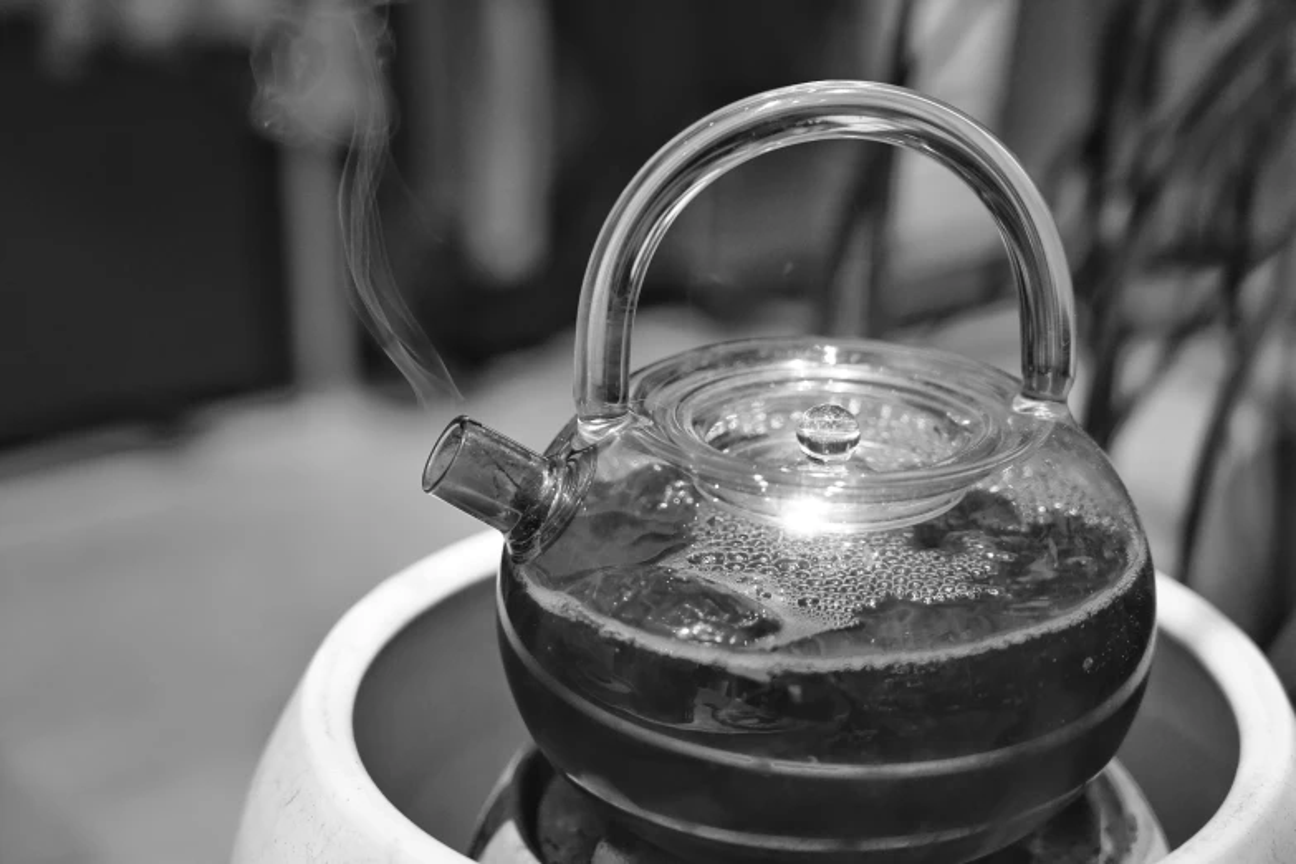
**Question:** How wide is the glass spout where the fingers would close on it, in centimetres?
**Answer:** 1.9

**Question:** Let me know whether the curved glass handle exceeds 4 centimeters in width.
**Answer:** yes

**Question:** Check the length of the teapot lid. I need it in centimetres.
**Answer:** 9.8

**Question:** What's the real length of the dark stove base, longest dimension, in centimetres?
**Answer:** 16.2

